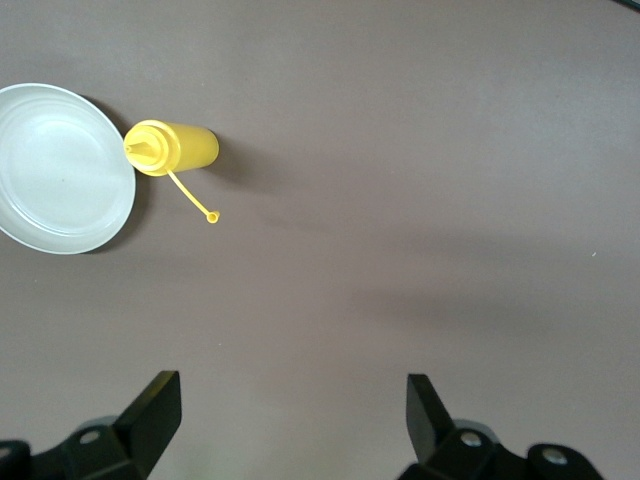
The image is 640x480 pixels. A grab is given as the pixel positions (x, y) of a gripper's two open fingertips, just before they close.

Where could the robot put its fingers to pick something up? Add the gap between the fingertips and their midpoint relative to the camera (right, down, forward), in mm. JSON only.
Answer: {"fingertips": [[158, 108], [162, 191]], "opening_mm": 70, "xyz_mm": [-140, -79, 334]}

